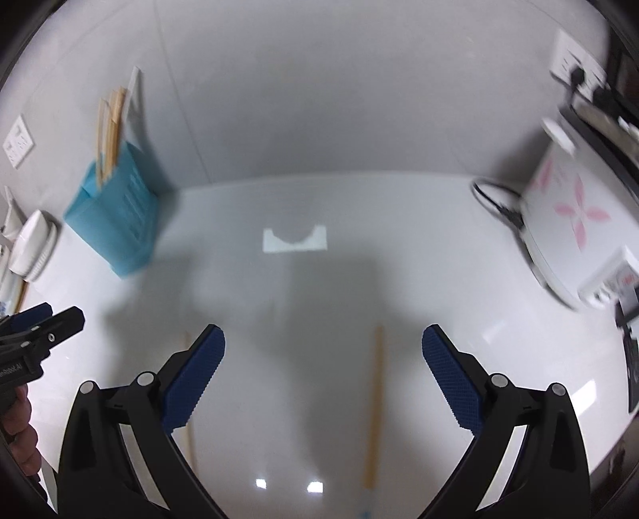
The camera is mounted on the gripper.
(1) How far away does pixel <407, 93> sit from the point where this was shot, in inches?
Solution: Close to 10 inches.
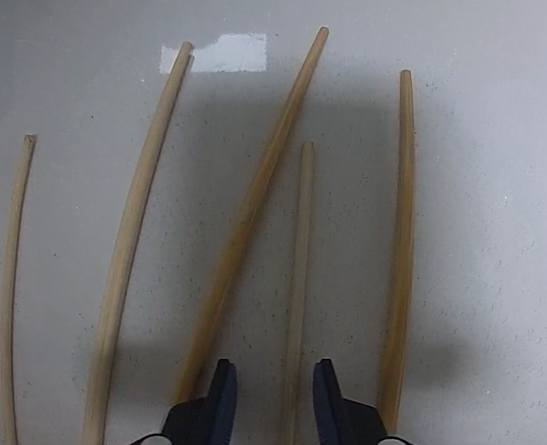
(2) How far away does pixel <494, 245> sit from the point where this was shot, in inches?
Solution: Close to 5 inches.
